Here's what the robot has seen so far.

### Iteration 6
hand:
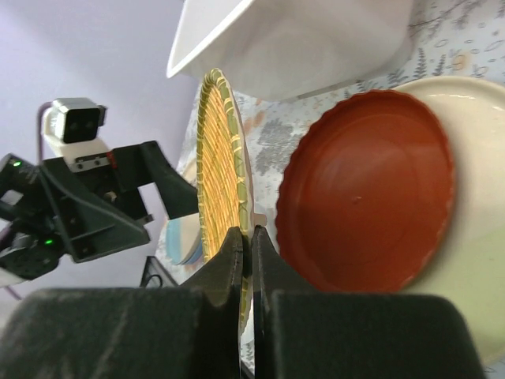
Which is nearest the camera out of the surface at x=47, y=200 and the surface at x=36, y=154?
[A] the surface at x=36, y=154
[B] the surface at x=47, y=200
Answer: B
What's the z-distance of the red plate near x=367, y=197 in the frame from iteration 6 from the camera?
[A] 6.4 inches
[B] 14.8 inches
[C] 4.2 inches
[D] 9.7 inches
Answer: D

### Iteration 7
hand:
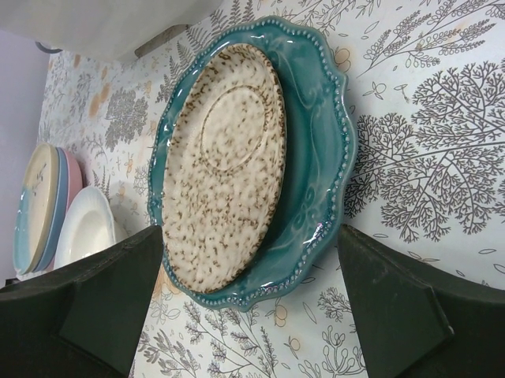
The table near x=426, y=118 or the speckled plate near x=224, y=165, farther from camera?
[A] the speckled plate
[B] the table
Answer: A
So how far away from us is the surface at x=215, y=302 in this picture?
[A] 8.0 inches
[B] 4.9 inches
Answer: A
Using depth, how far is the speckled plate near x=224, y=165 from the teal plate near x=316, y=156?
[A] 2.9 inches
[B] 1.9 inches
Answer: A
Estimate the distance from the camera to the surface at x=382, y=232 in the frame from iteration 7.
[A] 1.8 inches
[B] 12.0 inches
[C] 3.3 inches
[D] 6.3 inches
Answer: D

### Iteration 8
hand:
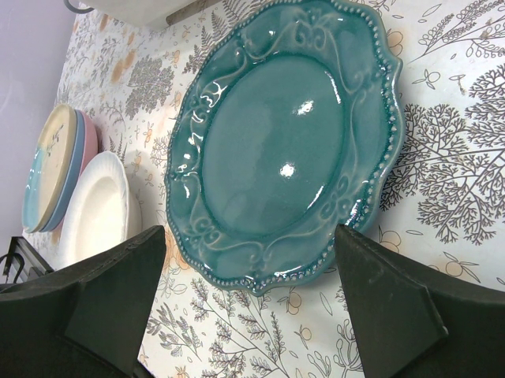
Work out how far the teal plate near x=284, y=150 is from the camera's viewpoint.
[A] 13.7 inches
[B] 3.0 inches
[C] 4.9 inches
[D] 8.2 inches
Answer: D
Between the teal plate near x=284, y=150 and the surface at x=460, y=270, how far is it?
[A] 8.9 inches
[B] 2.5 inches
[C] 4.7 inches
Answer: C
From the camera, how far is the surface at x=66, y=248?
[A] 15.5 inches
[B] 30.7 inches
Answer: A
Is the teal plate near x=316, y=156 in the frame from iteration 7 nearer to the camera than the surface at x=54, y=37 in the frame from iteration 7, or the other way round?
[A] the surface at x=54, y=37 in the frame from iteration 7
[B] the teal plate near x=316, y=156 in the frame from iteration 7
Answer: B

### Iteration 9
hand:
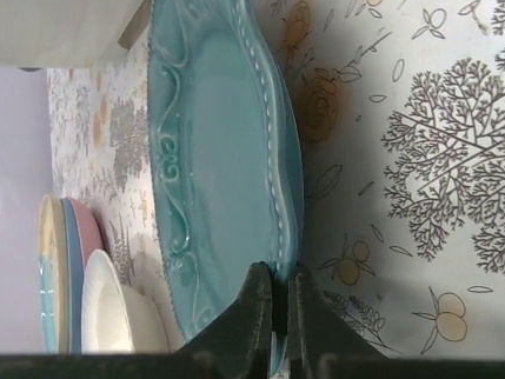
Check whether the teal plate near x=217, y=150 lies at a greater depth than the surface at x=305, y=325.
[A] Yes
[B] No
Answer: A
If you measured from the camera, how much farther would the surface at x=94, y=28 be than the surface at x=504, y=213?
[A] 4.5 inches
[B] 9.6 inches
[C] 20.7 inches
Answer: B
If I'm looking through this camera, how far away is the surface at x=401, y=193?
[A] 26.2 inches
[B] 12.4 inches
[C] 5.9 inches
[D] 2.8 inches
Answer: C
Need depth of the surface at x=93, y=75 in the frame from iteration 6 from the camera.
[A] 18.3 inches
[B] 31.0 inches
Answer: B
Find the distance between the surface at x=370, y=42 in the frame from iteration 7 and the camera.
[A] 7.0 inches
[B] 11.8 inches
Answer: A

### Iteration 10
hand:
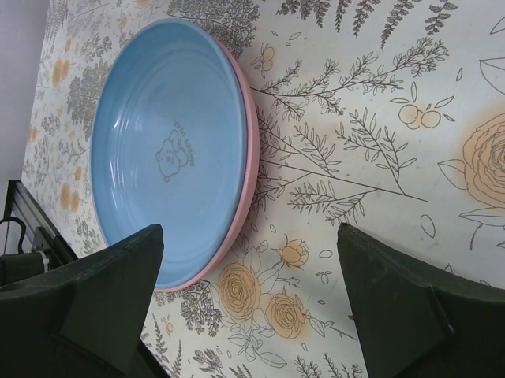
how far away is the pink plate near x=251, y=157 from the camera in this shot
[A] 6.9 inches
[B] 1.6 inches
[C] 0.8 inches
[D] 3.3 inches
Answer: A
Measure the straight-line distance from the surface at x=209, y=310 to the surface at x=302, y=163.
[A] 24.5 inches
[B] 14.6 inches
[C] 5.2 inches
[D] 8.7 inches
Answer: C
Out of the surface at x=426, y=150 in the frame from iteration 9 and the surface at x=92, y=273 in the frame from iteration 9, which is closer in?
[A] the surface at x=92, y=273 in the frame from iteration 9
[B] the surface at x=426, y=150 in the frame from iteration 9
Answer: B
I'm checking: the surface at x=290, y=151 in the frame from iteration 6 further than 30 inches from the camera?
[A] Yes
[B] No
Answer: B
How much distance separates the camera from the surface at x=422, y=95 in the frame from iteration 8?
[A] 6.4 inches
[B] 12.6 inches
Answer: A
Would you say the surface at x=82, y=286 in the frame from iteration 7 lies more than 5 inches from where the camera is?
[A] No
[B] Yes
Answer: A
